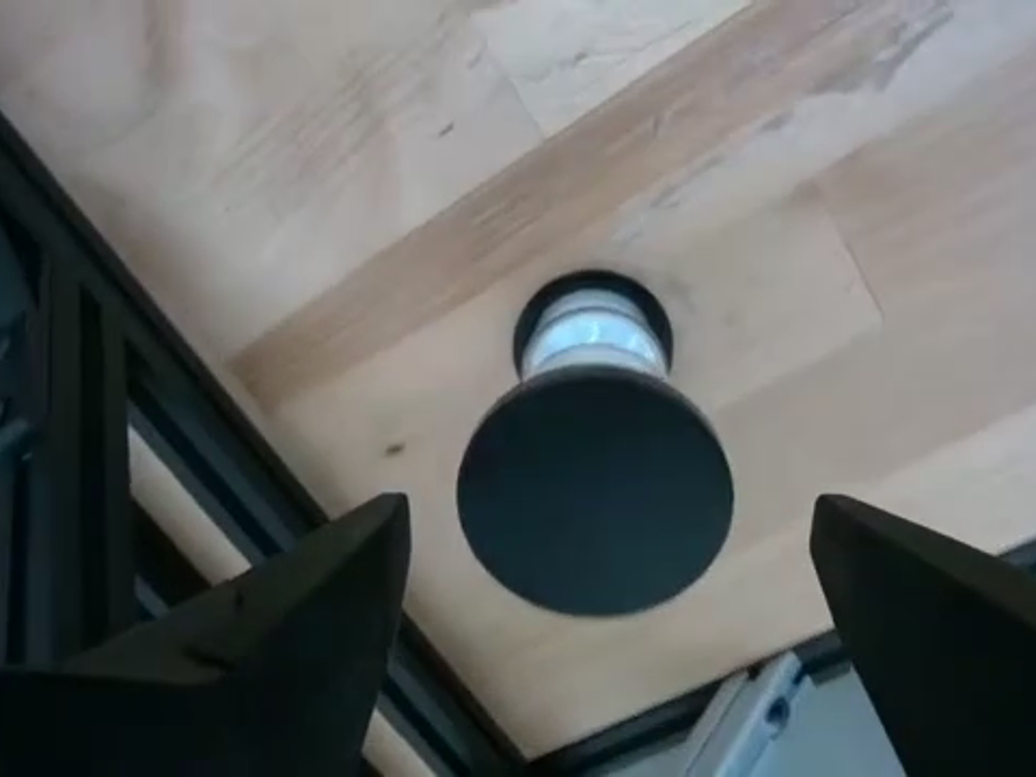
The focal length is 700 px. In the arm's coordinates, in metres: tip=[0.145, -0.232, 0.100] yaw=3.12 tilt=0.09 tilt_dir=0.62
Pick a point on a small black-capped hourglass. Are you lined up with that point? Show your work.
Small black-capped hourglass: at (594, 467)
Spot straight below the gripper: (609, 490)
Offset right in the image ≈ -0.003 m
Offset up in the image ≈ 0.004 m
Image right, in the arm's axes = (cos(yaw), sin(yaw)) = (cos(3.12), sin(3.12)) = (-1.000, 0.022)
Image up, in the arm's axes = (-sin(yaw), cos(yaw)) = (-0.022, -1.000)
Move = offset right × image right + offset up × image up = -0.003 × (-1.000, 0.022) + 0.004 × (-0.022, -1.000) = (0.003, -0.004) m
Goal = tip + move = (0.145, -0.232) + (0.003, -0.004) = (0.148, -0.236) m
Distance to move = √(0.003² + (-0.004)²) = 0.005 m
Lined up (within 0.02 m)? 0.005 < 0.02, so yes
